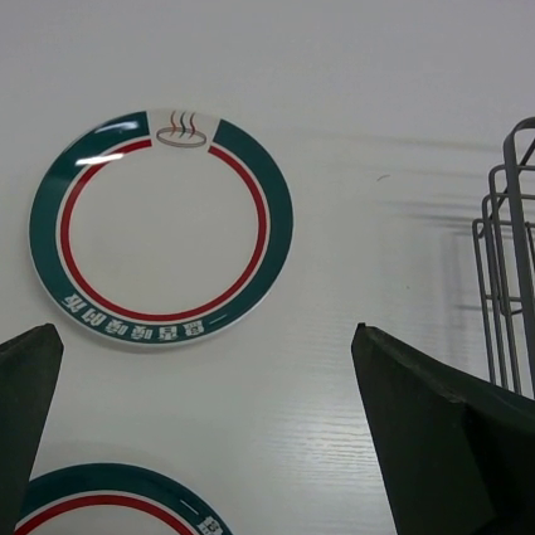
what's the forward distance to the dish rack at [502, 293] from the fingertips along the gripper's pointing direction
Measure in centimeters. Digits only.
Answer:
13.7
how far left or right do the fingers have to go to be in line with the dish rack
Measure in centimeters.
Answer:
right 21.1
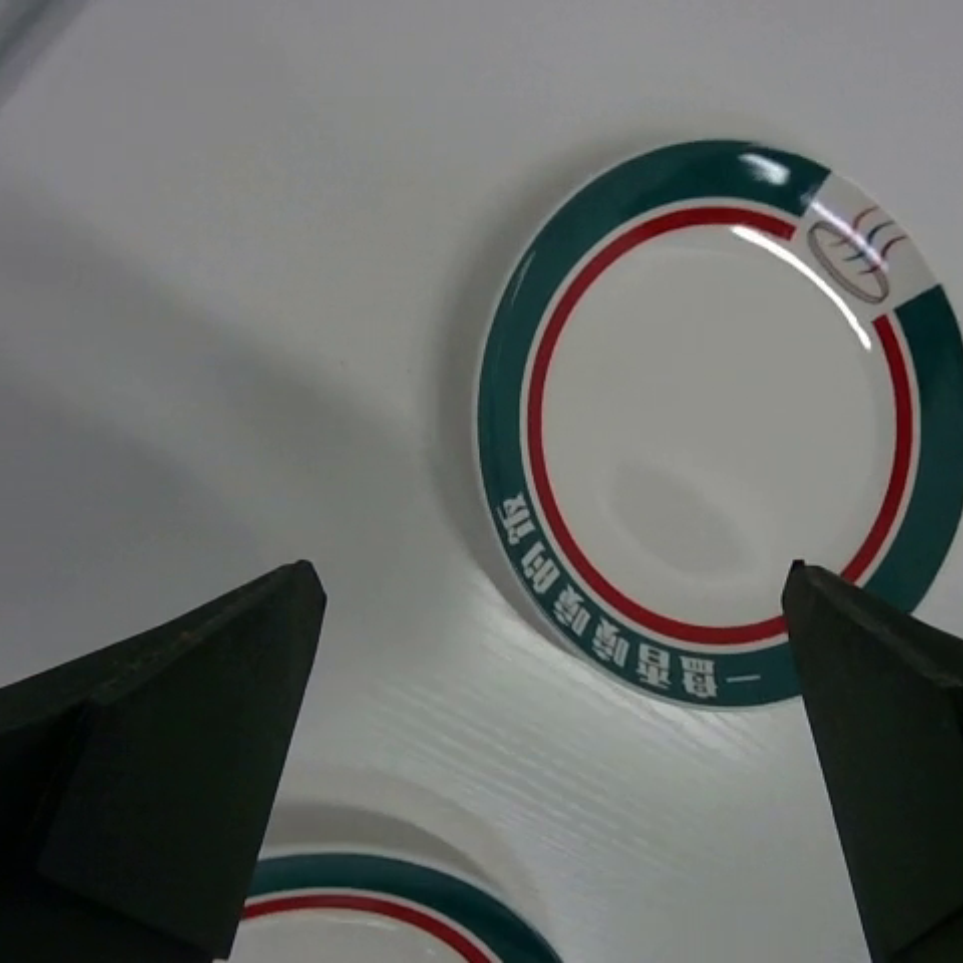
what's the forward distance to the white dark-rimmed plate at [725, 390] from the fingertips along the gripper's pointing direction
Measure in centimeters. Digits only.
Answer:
13.4
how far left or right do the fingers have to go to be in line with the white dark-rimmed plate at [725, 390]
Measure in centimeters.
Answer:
right 6.1
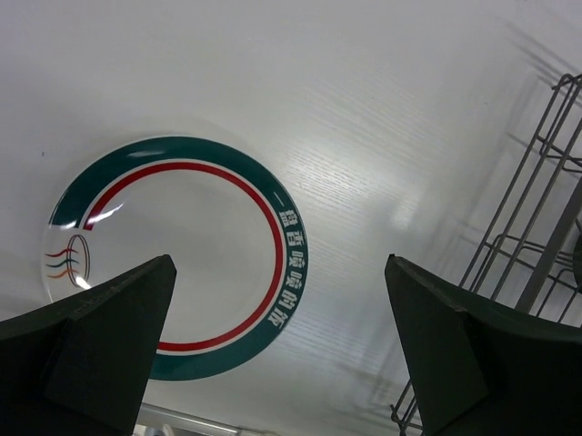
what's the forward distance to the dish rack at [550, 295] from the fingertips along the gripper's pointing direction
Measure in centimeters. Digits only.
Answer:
9.6
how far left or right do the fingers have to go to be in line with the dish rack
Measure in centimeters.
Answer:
right 28.3
